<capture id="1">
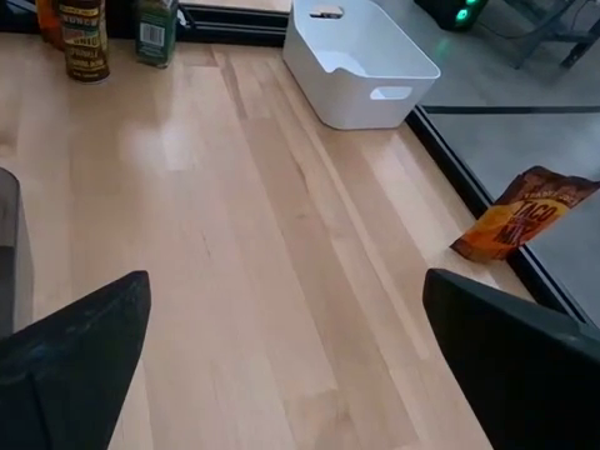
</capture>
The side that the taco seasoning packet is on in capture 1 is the right.
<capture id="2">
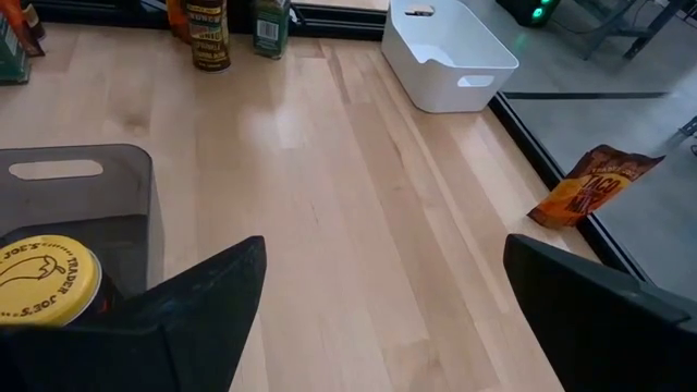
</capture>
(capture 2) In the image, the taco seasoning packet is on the right.
